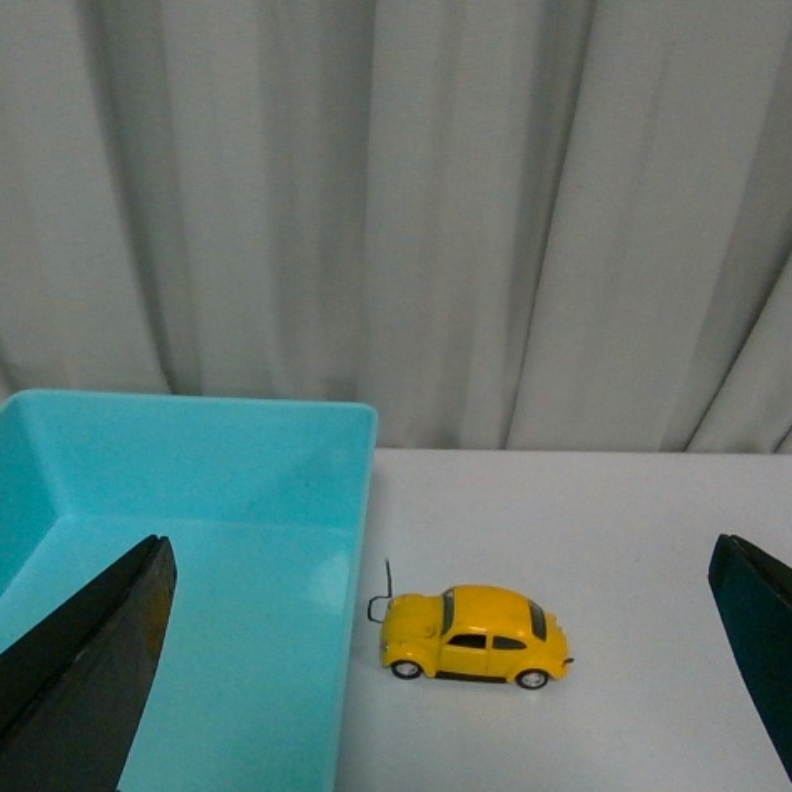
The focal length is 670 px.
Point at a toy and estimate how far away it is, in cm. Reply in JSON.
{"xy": [475, 632], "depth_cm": 35.5}
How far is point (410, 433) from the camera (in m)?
0.568
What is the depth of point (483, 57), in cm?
39.7
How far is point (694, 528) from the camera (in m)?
0.493
